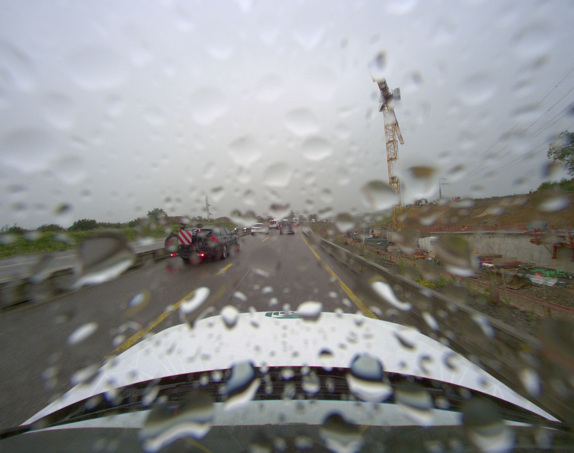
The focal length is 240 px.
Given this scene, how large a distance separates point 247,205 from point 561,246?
37.8 m

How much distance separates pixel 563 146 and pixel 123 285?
72.3 meters

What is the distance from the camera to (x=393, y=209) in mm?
52989

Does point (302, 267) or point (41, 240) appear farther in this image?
point (41, 240)

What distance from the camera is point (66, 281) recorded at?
584cm

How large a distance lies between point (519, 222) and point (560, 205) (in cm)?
527

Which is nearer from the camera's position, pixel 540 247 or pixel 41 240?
pixel 41 240

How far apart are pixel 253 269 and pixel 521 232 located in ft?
143

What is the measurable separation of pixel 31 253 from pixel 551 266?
53221 mm

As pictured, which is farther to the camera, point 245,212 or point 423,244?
point 423,244

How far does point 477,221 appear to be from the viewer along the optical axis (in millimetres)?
51438

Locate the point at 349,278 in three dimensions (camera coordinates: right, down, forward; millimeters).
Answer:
(1659, 1355, 6489)

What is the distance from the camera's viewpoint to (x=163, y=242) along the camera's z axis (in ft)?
26.0

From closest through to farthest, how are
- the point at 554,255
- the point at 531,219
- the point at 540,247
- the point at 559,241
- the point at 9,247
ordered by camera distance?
the point at 9,247, the point at 559,241, the point at 554,255, the point at 540,247, the point at 531,219

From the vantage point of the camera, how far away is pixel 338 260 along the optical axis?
8.24 m

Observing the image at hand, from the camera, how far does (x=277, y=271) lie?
7554 millimetres

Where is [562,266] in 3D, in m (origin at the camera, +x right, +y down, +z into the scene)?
(32.41, 4.69, 29.21)

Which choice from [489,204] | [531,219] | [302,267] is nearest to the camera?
[302,267]

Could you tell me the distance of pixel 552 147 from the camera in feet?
163

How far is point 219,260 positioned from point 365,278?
17.1 ft

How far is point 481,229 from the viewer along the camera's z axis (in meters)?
42.3

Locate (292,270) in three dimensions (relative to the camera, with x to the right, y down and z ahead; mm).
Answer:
(166, 1367, 7568)

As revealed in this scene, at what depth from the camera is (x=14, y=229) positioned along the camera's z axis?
73.9 m
